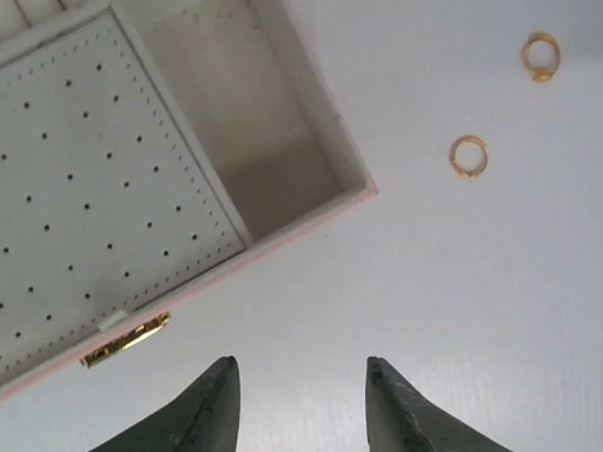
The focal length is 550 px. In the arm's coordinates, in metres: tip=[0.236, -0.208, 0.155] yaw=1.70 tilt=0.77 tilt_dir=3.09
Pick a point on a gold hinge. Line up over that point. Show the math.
Gold hinge: pixel (155, 325)
Spot straight below the gripper: (256, 306)
Error right in the picture ≈ -0.046 m
Error up in the picture ≈ 0.002 m
Picture right, in the arm's axes = (cos(yaw), sin(yaw)) = (cos(1.70), sin(1.70)) = (-0.129, 0.992)
Picture up, in the arm's axes = (-sin(yaw), cos(yaw)) = (-0.992, -0.129)
Move = error right × picture right + error up × picture up = -0.046 × (-0.129, 0.992) + 0.002 × (-0.992, -0.129) = (0.004, -0.046) m
New position = tip + move = (0.236, -0.208) + (0.004, -0.046) = (0.240, -0.254) m
Length of the move = √(0.004² + (-0.046)²) = 0.046 m
Lined up to begin with (within 0.02 m)? 0.046 ≥ 0.02, so no
